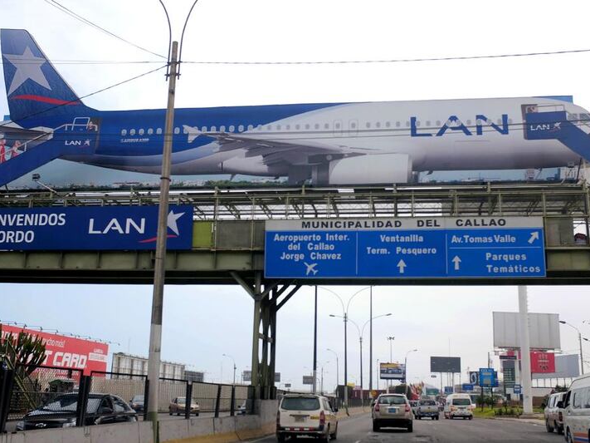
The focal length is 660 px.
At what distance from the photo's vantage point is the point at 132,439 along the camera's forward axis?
15299 millimetres

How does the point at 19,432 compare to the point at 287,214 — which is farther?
the point at 287,214

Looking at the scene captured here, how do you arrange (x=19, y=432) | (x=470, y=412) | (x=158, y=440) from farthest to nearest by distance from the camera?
(x=470, y=412)
(x=158, y=440)
(x=19, y=432)

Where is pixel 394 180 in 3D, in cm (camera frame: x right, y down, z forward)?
(521, -213, 3448)

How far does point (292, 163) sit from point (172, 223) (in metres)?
12.8

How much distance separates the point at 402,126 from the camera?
36158 mm

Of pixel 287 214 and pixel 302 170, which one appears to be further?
pixel 302 170

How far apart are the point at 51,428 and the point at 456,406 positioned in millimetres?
39382

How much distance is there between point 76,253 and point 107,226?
69.3 inches

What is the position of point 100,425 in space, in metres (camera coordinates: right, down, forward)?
(-4.16, 4.37, 14.17)

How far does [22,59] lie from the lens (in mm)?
43192

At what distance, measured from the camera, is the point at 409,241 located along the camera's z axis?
2332 centimetres

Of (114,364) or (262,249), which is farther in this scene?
(114,364)

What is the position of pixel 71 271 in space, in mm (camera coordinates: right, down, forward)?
(-8584, 1914, 25469)

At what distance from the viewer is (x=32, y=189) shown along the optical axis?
39.0 meters

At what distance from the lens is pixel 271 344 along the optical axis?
2640 centimetres

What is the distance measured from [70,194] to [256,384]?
17.2m

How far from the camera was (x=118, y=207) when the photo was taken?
24462 mm

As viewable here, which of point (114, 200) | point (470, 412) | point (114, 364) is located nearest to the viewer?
point (114, 200)

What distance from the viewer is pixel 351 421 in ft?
136

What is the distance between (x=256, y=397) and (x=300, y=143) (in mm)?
16463

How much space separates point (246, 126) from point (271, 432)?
18.2 meters

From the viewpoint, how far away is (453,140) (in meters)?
35.3
